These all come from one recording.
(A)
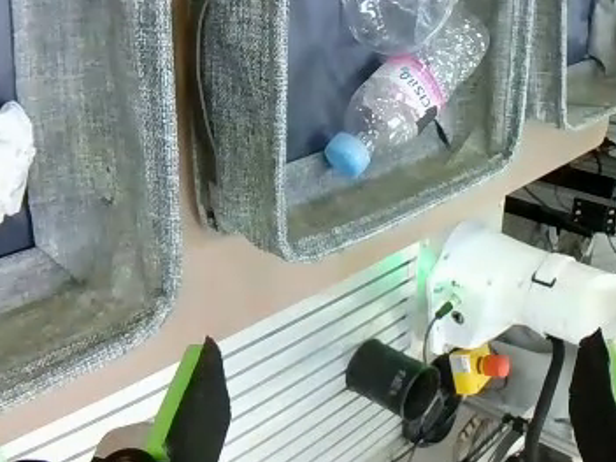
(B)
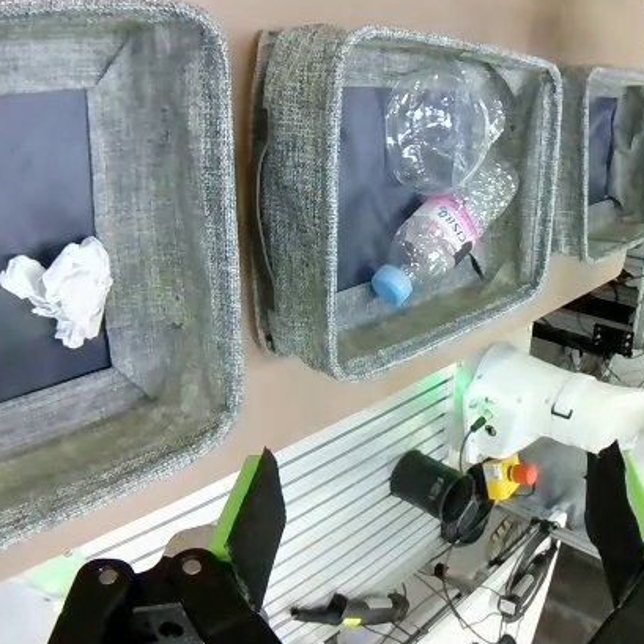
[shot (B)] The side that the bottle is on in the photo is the right.
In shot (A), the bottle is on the right.
